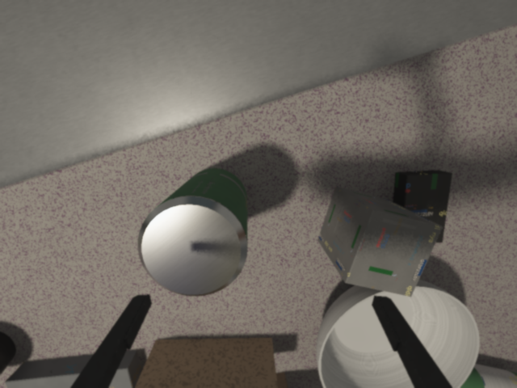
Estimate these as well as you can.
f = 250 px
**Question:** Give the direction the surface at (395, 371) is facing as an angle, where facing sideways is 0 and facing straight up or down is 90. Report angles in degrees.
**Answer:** 41 degrees.

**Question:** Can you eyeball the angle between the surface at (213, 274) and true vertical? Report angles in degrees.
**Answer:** 90 degrees.

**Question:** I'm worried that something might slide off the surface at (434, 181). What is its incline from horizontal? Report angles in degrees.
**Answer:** 0 degrees.

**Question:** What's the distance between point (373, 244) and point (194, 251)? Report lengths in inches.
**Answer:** 5.3 in.

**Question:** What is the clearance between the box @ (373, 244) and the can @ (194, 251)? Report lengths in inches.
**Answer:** 3.4 in.

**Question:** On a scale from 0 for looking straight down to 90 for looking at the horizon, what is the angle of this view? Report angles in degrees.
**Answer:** 14 degrees.

